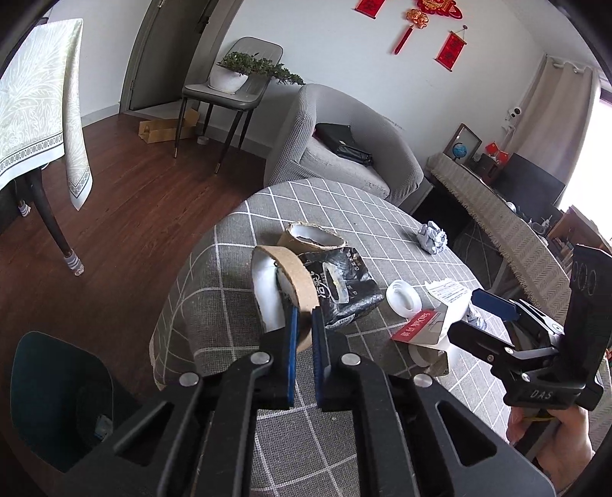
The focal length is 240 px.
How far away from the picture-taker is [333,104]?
3.956 feet

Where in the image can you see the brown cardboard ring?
(290, 275)

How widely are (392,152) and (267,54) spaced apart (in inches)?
38.94

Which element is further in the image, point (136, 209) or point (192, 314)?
point (136, 209)

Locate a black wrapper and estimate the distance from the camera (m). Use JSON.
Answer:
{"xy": [344, 287], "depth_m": 0.162}

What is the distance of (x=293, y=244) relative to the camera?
0.19 m

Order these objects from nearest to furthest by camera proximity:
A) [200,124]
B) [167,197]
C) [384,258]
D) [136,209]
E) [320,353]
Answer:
[320,353] < [384,258] < [136,209] < [167,197] < [200,124]

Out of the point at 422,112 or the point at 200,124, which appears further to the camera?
the point at 200,124

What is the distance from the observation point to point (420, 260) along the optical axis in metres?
0.31

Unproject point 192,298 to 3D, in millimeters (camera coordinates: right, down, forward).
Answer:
(-70, 28, 134)

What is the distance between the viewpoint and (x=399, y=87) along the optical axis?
118.1cm

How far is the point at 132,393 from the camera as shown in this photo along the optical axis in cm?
38.7

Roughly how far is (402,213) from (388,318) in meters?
0.28

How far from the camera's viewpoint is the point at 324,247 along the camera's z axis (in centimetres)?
18.9

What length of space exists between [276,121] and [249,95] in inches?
11.66

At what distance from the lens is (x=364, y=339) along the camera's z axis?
0.17 metres

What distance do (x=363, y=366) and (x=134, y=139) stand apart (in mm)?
1757

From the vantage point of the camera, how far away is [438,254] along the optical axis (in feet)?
1.18

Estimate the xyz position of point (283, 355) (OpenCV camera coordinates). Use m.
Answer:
(-0.007, 0.036, 0.077)
